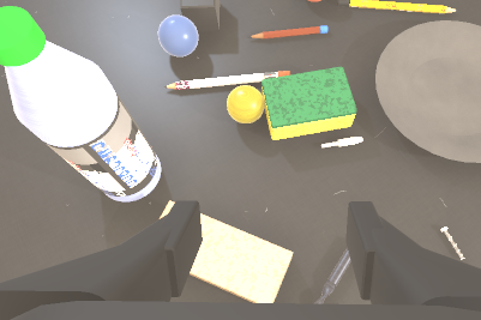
How far must the jaws travel forward to reach the level of the box seen at 239,261 (cm)? Answer: 16.5
What horizontal-and-vertical displacement aligns the gripper with the bolt seen at 452,242 (cm)? Answer: right: 15.7 / down: 12.5
Work out how much the end effector should move sideways and vertically to point at the box seen at 239,261. [cm] Answer: left: 3.5 / down: 12.6
which way to nudge the arm for the drill bit seen at 335,277, left or right Answer: right
Left or right of the claw is the sponge seen at 308,103? Answer: right
What's the distance from my viewpoint to the plug seen at 343,142 (cm)? Answer: 38.8
Determine the axial distance between the fingertips and the bolt seen at 452,242. [cm] Answer: 20.1
